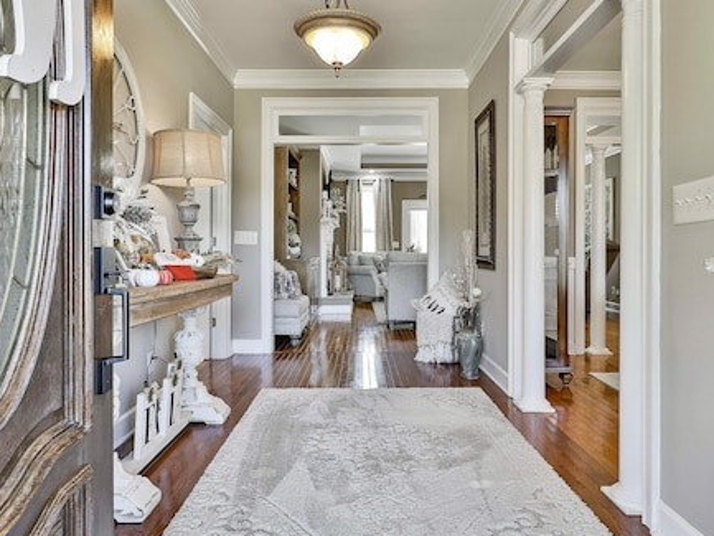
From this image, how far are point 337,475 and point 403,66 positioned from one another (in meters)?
3.85

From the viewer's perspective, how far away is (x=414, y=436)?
2788mm

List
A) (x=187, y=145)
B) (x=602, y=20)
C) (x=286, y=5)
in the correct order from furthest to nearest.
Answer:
1. (x=286, y=5)
2. (x=187, y=145)
3. (x=602, y=20)

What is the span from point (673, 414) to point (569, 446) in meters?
1.04

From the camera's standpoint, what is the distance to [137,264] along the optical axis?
2.34m

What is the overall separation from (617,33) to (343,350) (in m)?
3.63

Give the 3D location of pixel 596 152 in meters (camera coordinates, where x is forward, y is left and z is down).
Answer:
(5.54, -2.56, -1.24)

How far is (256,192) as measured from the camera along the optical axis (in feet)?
16.8

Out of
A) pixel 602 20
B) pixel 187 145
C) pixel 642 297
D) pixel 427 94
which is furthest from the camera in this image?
pixel 427 94

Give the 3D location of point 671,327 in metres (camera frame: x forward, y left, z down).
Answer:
(1.78, -1.08, 0.20)

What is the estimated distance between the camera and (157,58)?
3236 millimetres

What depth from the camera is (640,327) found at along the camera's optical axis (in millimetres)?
2059

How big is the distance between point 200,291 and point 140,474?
86cm

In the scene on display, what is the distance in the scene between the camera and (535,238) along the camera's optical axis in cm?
332

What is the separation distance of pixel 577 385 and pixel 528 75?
2358 mm

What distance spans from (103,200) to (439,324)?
13.1ft

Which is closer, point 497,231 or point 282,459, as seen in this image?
point 282,459

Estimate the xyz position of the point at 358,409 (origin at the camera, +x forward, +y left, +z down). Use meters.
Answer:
(3.25, -0.01, 0.88)

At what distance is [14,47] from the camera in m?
0.66

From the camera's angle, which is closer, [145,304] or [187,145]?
[145,304]

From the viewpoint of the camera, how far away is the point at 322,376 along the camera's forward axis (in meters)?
4.18

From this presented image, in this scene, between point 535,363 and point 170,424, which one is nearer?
point 170,424

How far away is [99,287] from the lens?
2.93ft
